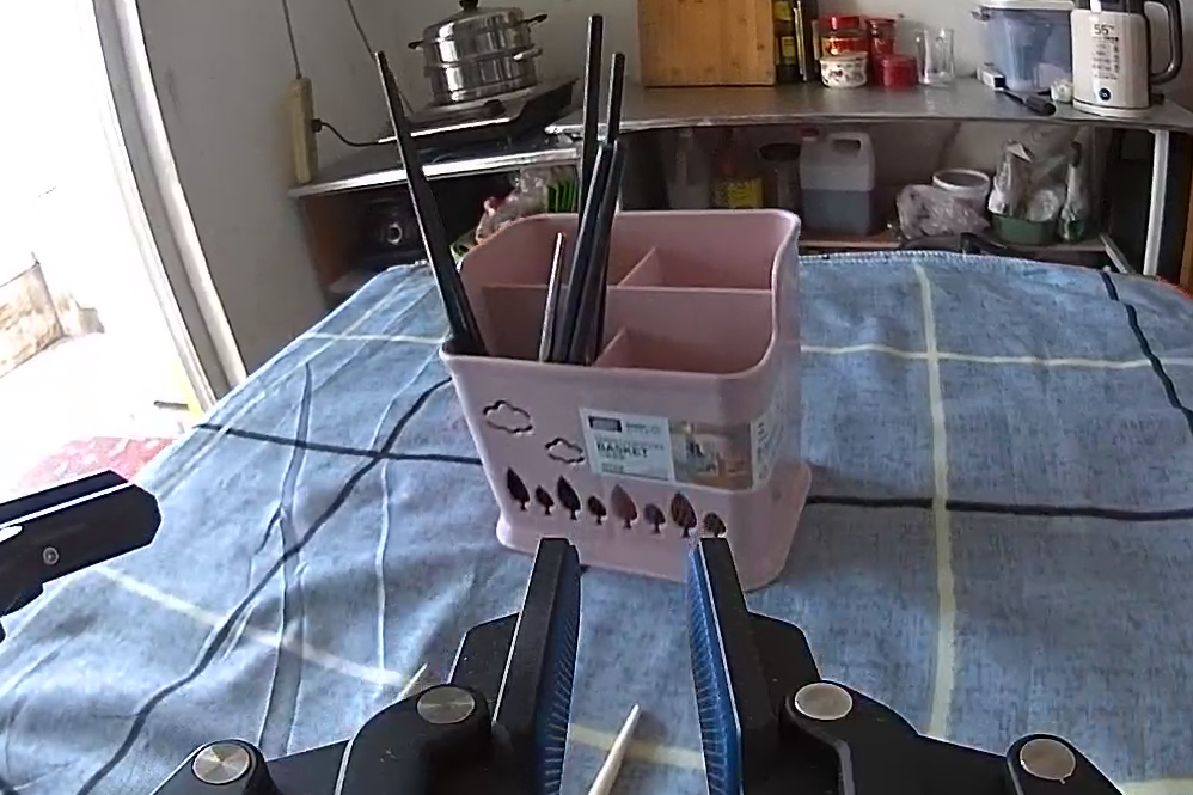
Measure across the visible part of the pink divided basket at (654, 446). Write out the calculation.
Real span: about 16.8 cm
Opposite edges: (620, 215), (629, 570)
Span in the image = sqrt((629 - 620)^2 + (570 - 215)^2) = 355 px
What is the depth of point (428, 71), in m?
1.418
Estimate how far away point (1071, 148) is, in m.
1.240
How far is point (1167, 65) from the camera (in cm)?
88.2
